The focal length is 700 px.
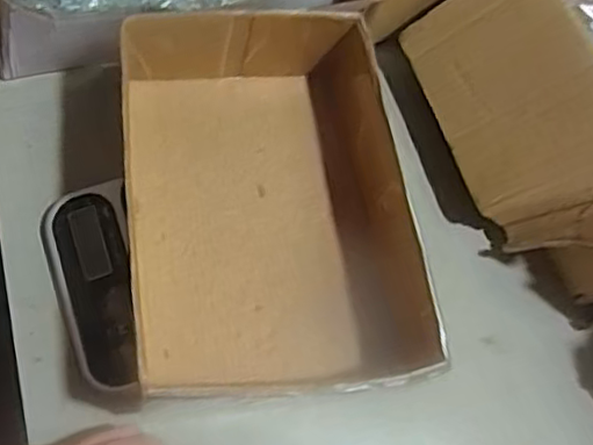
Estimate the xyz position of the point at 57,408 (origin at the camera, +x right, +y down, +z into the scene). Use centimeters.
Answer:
(-15.8, 12.2, 45.5)

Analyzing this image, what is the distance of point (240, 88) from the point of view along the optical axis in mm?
531

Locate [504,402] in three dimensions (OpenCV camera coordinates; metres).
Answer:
(0.136, 0.120, 0.527)

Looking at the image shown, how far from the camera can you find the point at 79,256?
478 millimetres

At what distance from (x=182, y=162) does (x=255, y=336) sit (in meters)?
0.132

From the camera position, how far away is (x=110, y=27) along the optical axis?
480 millimetres

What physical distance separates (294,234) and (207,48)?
14.7 centimetres

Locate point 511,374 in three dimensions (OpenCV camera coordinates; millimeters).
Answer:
(144, 103, 536)

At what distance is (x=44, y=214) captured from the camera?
0.488 meters

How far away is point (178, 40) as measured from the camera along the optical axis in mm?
481

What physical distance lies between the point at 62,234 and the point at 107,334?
0.259ft

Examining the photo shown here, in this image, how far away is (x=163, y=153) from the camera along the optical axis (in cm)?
49.5

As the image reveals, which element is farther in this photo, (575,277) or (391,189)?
(575,277)

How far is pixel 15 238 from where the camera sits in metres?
0.479

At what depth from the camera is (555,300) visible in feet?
1.853

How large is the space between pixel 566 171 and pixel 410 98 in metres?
0.142

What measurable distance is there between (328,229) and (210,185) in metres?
0.088

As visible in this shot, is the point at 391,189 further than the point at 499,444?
No

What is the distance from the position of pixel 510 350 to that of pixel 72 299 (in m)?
0.311

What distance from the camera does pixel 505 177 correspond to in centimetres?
53.3
